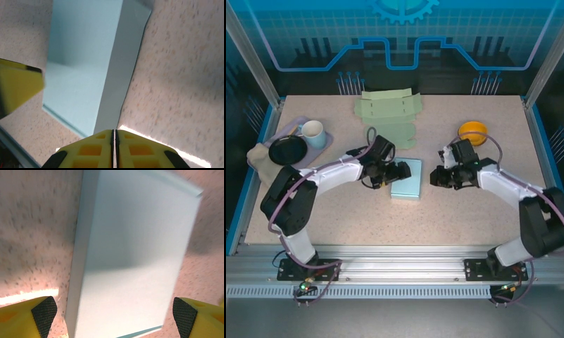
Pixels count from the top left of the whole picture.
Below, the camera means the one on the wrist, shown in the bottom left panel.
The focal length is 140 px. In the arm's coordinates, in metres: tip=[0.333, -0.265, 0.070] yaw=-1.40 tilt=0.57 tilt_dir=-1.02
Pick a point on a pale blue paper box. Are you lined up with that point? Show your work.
Pale blue paper box: at (129, 250)
Spot straight below the gripper: (103, 293)
Gap right in the image ≈ 0.023 m
Gap up in the image ≈ 0.032 m
Image right, in the arm's axes = (cos(yaw), sin(yaw)) = (cos(-1.40), sin(-1.40)) = (0.170, -0.985)
Image up, in the arm's axes = (-sin(yaw), cos(yaw)) = (0.985, 0.170)
Move = gap right × image right + gap up × image up = 0.023 × (0.170, -0.985) + 0.032 × (0.985, 0.170) = (0.035, -0.017) m
Goal = tip + move = (0.333, -0.265) + (0.035, -0.017) = (0.368, -0.282) m
Length of the move = √(0.035² + (-0.017)²) = 0.039 m
Lined up (within 0.02 m)? 0.039 ≥ 0.02, so no
